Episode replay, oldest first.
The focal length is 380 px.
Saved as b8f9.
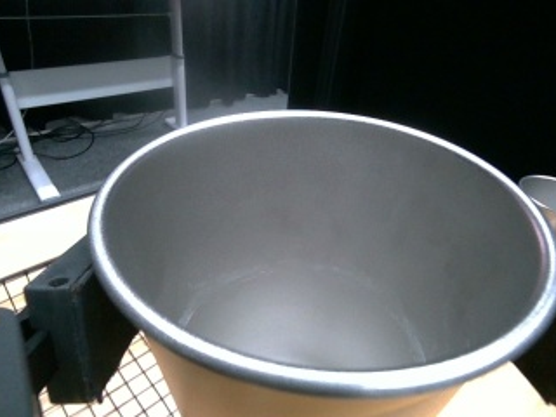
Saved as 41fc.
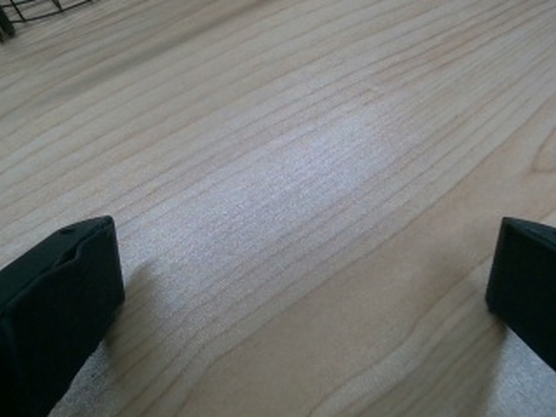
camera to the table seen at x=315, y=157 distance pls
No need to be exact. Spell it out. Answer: one hundred nineteen millimetres
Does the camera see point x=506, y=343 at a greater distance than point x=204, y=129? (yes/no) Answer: no
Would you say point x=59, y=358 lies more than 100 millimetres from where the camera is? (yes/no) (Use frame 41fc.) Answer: no
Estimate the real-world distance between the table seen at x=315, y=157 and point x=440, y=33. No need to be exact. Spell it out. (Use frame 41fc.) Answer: seventy-eight millimetres
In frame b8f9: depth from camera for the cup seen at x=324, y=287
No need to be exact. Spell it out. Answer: one hundred twenty-four millimetres
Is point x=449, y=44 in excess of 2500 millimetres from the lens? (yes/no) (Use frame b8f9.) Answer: no
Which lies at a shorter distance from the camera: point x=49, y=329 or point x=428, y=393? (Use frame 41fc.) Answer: point x=49, y=329
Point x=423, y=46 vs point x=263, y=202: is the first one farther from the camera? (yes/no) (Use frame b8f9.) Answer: yes
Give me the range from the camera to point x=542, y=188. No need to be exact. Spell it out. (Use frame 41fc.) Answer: one hundred eighteen millimetres
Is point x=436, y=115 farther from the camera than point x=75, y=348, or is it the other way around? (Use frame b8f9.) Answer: point x=436, y=115
